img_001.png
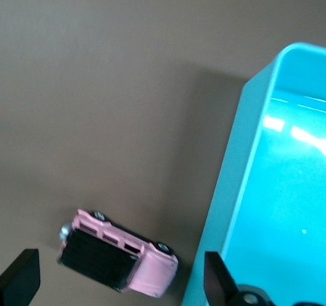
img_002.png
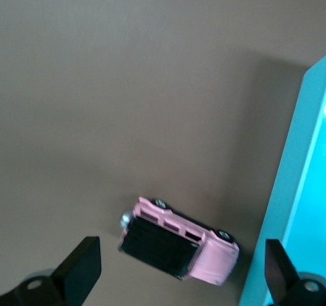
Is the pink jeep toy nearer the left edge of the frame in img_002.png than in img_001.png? No
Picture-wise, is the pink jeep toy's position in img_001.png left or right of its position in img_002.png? Left
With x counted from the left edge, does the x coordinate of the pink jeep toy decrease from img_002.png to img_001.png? Yes
